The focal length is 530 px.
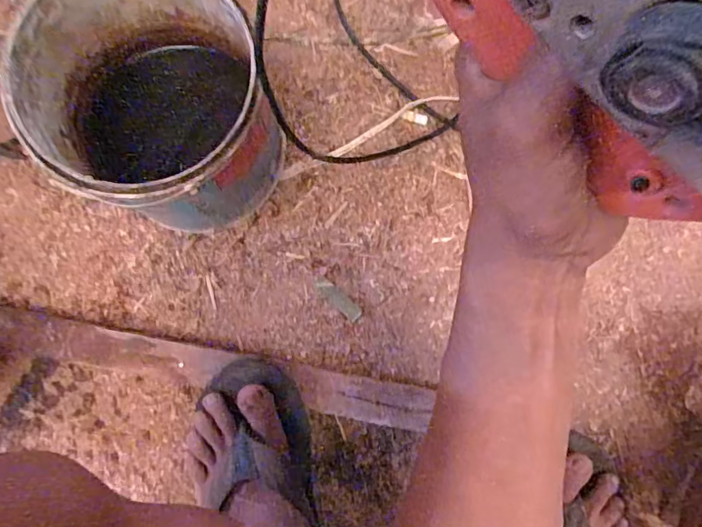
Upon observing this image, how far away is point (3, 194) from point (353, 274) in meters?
0.390

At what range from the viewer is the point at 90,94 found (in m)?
0.475

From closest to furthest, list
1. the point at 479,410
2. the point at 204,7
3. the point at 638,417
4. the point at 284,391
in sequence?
the point at 479,410
the point at 204,7
the point at 284,391
the point at 638,417

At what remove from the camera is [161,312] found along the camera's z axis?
0.558 metres

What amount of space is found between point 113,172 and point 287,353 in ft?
0.801

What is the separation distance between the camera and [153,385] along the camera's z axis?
549 mm

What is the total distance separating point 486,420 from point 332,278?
355 millimetres

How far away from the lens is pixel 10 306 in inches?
21.85

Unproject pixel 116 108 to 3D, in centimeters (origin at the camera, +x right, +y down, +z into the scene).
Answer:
(-21.7, -14.3, 49.6)

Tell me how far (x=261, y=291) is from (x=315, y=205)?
4.28 inches

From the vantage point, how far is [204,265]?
0.560 metres

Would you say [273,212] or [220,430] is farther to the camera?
[273,212]

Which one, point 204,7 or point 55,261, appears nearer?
point 204,7

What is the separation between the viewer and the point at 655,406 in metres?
0.585

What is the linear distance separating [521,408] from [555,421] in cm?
1.9

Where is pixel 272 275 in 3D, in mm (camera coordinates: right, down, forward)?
(-83, 13, 568)

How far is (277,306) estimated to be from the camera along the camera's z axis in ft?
1.864

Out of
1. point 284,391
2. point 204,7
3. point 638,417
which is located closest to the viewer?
point 204,7

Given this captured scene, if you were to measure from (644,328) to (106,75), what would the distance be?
23.86 inches

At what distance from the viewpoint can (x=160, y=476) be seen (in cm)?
54.1

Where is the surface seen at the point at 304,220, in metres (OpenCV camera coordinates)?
(-0.049, -0.046, 0.559)

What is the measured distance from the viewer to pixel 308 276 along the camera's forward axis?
0.568m
